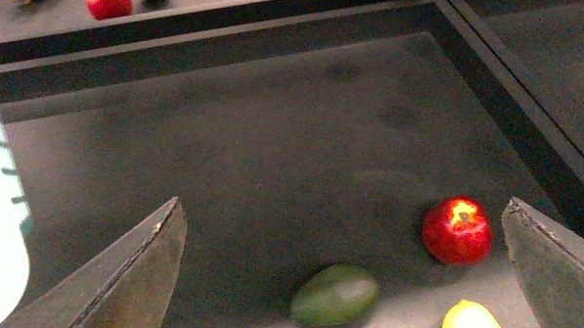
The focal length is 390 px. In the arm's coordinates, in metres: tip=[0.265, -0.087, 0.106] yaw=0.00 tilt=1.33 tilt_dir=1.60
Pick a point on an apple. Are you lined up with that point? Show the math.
Apple: at (458, 230)
Going straight down, the gripper lands: below the image
Offset right in the image ≈ 0.134 m
Offset up in the image ≈ 0.173 m
Image right, in the arm's axes = (cos(yaw), sin(yaw)) = (cos(0.00), sin(0.00)) = (1.000, 0.000)
Image up, in the arm's axes = (-sin(yaw), cos(yaw)) = (0.000, 1.000)
Move = offset right * image right + offset up * image up = 0.134 * (1.000, 0.000) + 0.173 * (0.000, 1.000) = (0.134, 0.173) m
New position = tip + move = (0.265, -0.087) + (0.134, 0.173) = (0.399, 0.086) m
Length of the move = sqrt(0.134^2 + 0.173^2) = 0.219 m
Lined up (within 0.02 m)? 0.219 >= 0.02, so no
